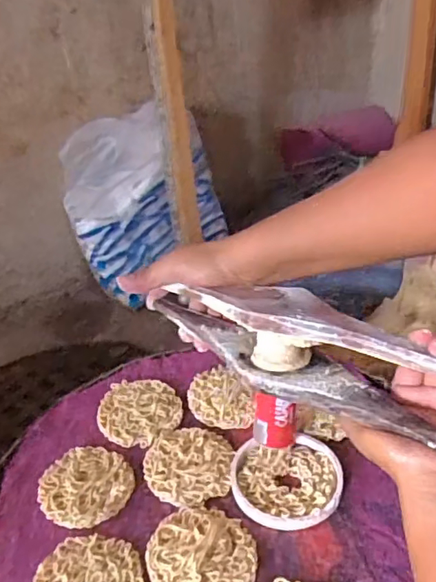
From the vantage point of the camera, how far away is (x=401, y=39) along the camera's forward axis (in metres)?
1.394

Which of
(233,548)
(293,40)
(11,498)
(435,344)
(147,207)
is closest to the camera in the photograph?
(435,344)

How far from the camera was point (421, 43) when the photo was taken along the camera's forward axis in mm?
1307

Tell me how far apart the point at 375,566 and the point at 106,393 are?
27.8 centimetres

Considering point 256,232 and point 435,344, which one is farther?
point 256,232

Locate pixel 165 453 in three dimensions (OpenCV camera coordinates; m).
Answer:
(-0.045, 0.139, 0.456)

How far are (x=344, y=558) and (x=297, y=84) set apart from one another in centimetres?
124.9

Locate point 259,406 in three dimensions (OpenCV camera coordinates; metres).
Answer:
(0.033, 0.092, 0.430)

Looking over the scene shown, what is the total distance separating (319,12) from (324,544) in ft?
4.038

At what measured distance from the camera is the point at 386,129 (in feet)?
4.615

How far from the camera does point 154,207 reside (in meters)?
0.989

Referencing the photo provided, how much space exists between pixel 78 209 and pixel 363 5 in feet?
2.792

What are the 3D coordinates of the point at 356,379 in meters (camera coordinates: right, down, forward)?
(0.098, 0.063, 0.384)

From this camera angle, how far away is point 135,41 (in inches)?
39.74

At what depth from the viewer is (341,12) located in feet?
4.293

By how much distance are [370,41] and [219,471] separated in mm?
1272

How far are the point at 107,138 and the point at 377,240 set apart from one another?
0.653m

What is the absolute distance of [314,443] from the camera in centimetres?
45.4

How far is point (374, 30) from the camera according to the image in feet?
4.489

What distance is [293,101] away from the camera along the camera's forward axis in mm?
1423

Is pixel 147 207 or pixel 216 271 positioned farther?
pixel 147 207

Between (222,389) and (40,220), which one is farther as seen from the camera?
(40,220)

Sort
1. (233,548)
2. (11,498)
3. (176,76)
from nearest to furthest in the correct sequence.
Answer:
(233,548) → (11,498) → (176,76)
